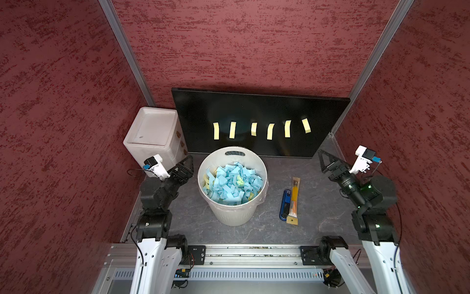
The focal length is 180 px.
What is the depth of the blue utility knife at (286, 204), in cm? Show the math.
Endpoints: (283, 220), (288, 189)
True size ≈ 15.0 cm
Size in pixels = sqrt((288 - 283)^2 + (220 - 189)^2) = 31 px
Distance = focal length * true size / size in pixels = 180 * 15.0 / 31 = 87.1 cm
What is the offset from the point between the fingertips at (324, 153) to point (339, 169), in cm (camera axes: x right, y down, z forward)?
0.4, 4.7, -8.8
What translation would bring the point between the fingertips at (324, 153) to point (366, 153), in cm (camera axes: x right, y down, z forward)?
8.0, -0.3, -9.7
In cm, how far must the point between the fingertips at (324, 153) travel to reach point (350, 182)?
13.2
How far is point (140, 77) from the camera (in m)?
0.945
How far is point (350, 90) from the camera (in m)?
1.036
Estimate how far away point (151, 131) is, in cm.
88.7
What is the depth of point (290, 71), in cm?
94.2
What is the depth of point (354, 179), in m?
0.539
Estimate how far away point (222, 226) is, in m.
0.834
